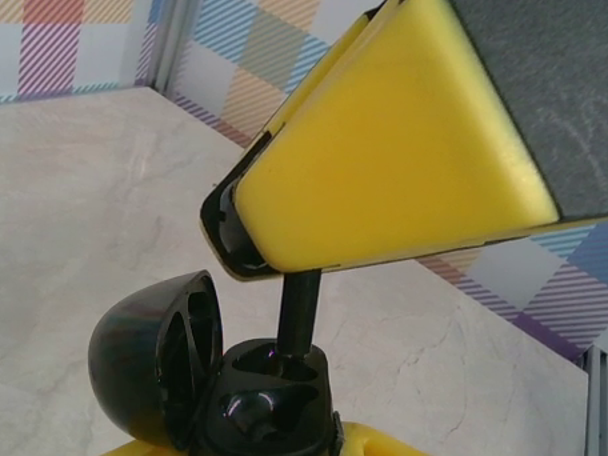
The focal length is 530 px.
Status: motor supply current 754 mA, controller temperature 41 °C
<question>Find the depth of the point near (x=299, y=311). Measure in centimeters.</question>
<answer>around 8.8 cm</answer>
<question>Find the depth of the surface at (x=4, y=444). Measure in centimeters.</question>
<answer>around 28.3 cm</answer>
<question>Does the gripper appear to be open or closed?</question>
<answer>can't tell from this view</answer>
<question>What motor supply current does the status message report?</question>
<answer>754 mA</answer>
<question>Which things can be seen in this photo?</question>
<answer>yellow and grey wedge-shaped part, glossy black object, pale marbled surface, checked patterned walls</answer>
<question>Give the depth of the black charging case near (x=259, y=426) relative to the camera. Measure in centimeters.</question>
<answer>around 7.7 cm</answer>
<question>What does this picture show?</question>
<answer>A large yellow wedge-shaped part with a grey face leans over a glossy black object with a rounded piece beside it, above a pale marbled surface with colourful checked walls behind.</answer>
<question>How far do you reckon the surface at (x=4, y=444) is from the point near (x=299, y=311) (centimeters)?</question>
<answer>around 28.4 cm</answer>
